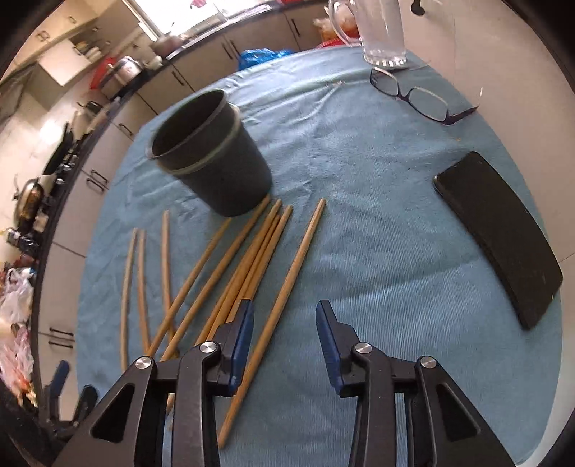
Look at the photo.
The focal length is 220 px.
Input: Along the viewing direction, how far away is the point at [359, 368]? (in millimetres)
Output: 71 mm
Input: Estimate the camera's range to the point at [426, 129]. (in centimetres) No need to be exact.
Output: 18 cm
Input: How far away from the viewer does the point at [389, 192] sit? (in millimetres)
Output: 170 mm
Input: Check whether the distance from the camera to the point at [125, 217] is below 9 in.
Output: no
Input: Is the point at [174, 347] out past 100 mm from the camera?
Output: yes
